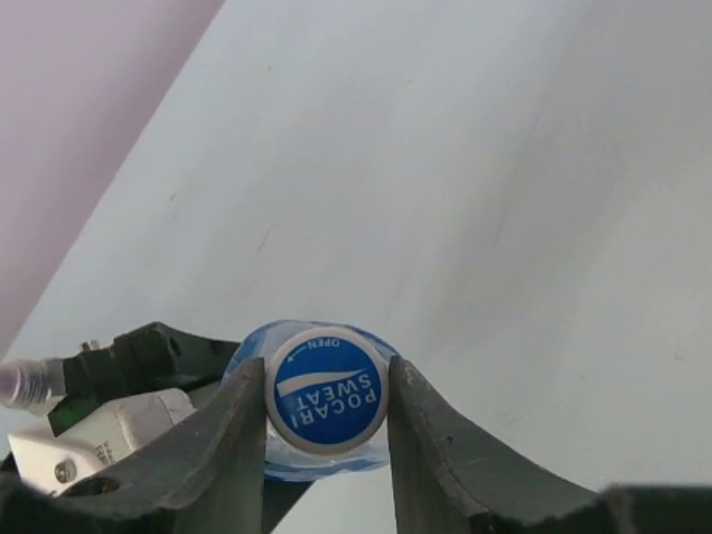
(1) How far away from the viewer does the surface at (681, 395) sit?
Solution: Around 0.358 m.
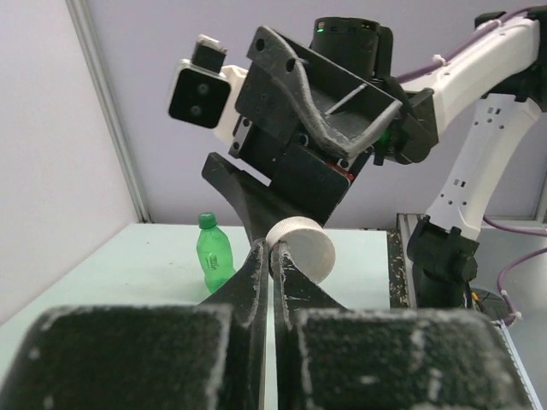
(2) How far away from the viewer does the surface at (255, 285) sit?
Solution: Around 0.095 m.
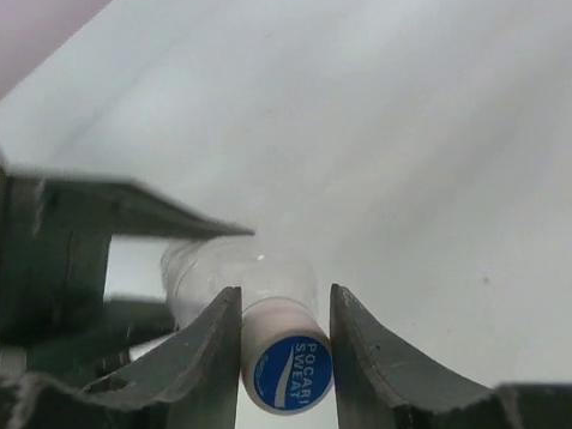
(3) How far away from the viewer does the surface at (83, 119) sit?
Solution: Around 0.558 m.
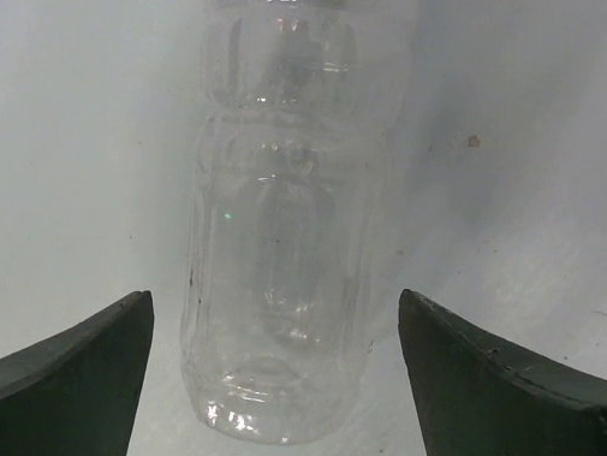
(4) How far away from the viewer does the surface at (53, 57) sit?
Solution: Around 0.204 m.
